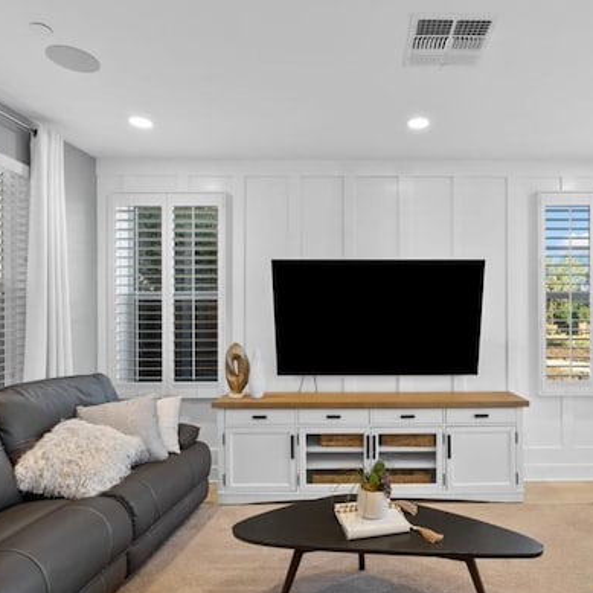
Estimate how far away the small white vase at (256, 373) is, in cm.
420.7
